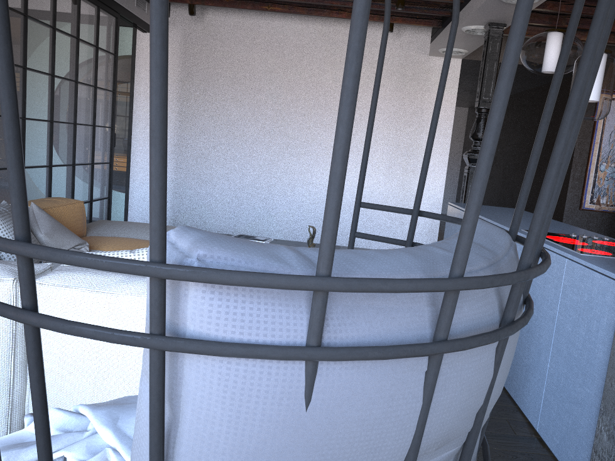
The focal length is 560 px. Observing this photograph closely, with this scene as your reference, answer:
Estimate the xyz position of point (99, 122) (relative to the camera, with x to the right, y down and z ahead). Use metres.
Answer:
(-2.10, -1.09, 5.64)

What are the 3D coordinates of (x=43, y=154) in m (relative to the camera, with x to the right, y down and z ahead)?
(-2.17, -0.63, 4.60)

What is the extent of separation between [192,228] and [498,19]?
16.3 ft

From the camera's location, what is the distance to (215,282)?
15.5 inches

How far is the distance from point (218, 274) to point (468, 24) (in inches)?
206

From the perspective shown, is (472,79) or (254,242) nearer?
(254,242)

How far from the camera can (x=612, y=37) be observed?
5968mm

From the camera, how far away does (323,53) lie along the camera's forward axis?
6757 mm

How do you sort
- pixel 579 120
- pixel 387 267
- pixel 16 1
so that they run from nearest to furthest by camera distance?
pixel 387 267, pixel 579 120, pixel 16 1

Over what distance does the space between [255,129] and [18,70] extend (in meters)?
3.16

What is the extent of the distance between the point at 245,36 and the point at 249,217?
220cm

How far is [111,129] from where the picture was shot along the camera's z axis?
596cm

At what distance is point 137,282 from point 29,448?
128 cm

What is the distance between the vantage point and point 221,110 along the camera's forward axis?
272 inches

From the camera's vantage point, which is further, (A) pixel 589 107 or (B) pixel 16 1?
(B) pixel 16 1

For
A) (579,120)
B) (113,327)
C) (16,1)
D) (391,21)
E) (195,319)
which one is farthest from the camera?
(391,21)

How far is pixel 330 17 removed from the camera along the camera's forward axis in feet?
21.8

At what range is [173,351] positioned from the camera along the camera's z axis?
41 centimetres

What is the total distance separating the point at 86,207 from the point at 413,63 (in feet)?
13.4

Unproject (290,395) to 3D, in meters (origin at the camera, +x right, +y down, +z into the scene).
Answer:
(-0.01, 0.13, 0.43)

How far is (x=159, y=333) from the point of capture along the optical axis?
42cm

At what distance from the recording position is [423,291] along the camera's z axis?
16.9 inches

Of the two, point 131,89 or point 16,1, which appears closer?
point 16,1
